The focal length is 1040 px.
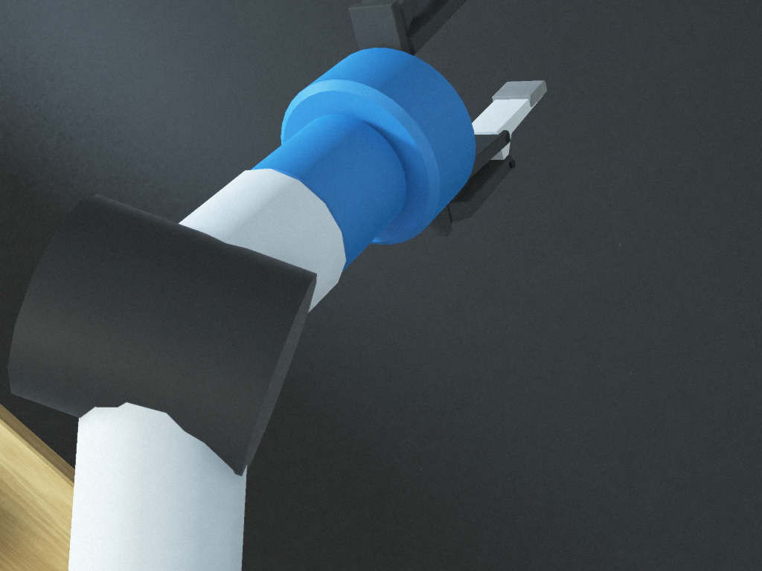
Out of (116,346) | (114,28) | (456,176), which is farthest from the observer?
(114,28)

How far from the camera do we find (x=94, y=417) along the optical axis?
13.15 inches

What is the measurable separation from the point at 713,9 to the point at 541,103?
255 millimetres

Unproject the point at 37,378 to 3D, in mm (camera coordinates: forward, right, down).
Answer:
(330, -109, 29)

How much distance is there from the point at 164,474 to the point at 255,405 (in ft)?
0.120

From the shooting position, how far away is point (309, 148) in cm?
40.6

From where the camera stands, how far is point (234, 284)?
33.3 cm

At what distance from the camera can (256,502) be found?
1.361 m

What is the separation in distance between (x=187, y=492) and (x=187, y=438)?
17 mm

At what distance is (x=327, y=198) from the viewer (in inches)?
15.38

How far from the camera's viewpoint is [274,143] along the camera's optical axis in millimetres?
1358

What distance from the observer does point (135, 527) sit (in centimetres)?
32.5

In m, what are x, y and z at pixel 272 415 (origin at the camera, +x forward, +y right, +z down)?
(1.360, -0.141, 0.169)

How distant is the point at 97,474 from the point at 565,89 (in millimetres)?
1124

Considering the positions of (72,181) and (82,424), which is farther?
(72,181)

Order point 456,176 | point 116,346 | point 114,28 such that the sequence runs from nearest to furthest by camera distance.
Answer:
point 116,346, point 456,176, point 114,28

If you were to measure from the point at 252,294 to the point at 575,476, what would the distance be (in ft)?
3.606

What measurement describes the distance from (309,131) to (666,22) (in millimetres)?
1057

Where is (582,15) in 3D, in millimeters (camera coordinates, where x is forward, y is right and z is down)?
(1357, 262, -352)

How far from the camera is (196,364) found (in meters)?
0.323

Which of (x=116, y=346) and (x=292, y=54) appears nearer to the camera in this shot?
(x=116, y=346)

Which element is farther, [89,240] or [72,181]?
[72,181]

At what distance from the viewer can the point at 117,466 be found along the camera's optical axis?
1.074 feet
